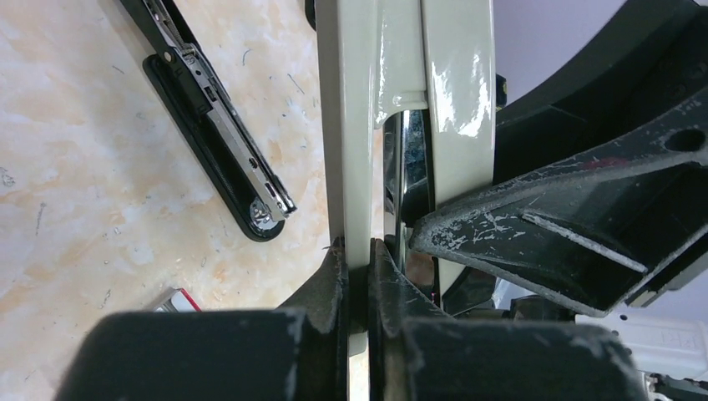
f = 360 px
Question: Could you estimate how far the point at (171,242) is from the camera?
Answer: 9.6 inches.

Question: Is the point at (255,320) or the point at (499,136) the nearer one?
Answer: The point at (255,320).

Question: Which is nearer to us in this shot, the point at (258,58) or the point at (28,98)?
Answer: The point at (28,98).

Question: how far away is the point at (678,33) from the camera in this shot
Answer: 5.1 inches.

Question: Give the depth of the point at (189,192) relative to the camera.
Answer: 10.1 inches.

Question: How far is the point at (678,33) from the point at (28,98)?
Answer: 12.1 inches.

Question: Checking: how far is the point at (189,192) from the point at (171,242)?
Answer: 1.5 inches.

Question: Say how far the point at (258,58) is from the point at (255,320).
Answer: 12.9 inches.

